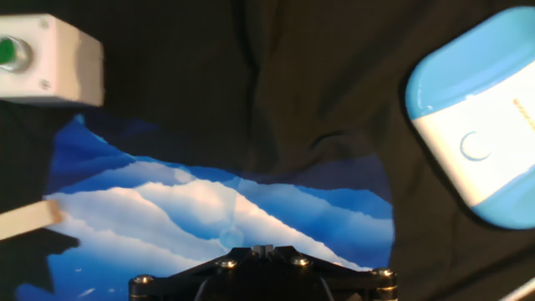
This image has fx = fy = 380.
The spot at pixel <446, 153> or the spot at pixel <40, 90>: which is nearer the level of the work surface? spot at pixel <446, 153>
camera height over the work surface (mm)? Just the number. 364
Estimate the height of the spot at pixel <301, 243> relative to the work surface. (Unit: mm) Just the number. 0
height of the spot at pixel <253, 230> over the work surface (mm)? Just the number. 0
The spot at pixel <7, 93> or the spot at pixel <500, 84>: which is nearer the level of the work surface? spot at pixel <500, 84>
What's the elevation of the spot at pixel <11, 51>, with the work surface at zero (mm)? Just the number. 79
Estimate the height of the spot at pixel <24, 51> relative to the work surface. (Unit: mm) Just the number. 74
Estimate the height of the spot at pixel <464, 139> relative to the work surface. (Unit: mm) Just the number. 27
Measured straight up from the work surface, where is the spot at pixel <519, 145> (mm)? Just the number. 30
